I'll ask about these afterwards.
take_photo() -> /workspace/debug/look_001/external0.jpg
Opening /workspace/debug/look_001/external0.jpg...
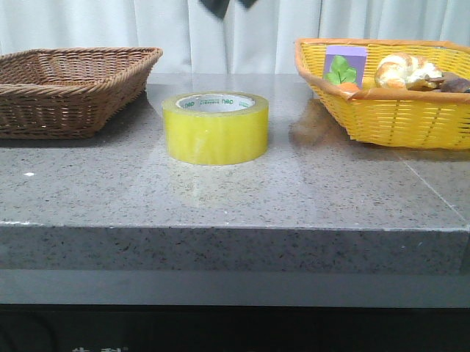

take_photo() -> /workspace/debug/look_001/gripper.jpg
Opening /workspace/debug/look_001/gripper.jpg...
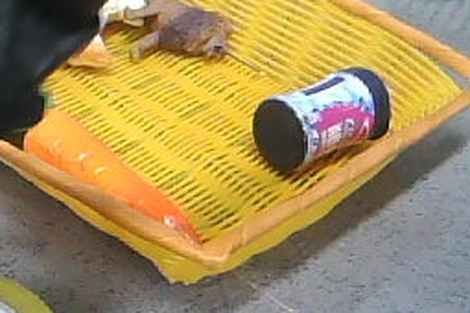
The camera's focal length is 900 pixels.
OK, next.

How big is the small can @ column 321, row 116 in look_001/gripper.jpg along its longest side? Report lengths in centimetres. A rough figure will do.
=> 9 cm.
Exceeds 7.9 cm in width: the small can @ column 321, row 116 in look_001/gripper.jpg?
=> No.
